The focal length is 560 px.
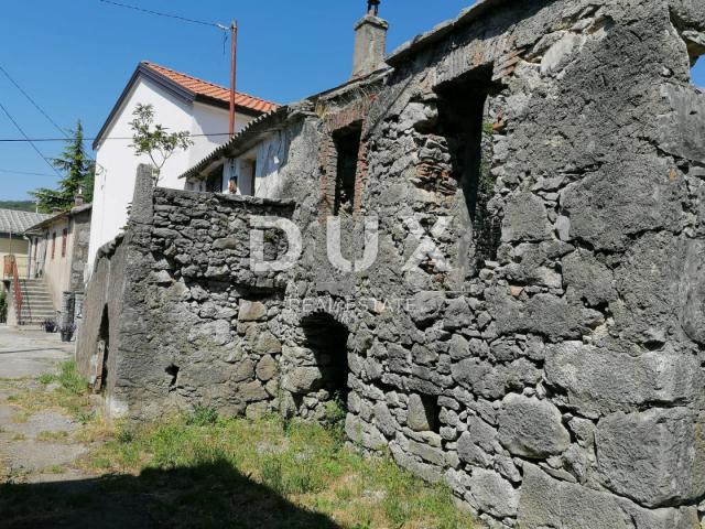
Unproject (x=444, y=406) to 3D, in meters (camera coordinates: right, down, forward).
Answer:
(0.79, 1.22, 4.81)

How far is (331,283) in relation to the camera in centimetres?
659

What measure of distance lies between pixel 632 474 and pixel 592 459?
286 millimetres

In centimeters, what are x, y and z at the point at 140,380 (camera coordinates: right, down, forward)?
(-261, 143, 688)

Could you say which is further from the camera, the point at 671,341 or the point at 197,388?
the point at 197,388

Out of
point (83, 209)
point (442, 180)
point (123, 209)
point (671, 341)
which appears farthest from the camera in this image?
point (83, 209)

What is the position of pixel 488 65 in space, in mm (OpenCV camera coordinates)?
(1130, -1651, 4637)

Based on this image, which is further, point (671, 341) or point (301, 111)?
point (301, 111)

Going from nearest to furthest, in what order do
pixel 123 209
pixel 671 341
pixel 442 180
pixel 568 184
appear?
1. pixel 671 341
2. pixel 568 184
3. pixel 442 180
4. pixel 123 209

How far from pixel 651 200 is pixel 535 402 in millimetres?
1552

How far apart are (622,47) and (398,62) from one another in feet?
8.44

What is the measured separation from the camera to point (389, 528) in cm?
433

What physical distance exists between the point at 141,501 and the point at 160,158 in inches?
496

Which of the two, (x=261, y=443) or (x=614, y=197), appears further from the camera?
(x=261, y=443)

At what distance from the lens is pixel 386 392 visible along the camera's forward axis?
5.62 metres

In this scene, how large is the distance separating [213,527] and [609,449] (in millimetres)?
2994

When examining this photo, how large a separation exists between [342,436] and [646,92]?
4.92 metres

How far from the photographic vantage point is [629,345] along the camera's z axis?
3328 millimetres

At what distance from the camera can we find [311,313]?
6.97 m

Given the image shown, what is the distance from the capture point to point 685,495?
320cm

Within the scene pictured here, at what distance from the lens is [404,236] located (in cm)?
548

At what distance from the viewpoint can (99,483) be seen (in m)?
5.34

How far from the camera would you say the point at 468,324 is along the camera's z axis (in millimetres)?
4582
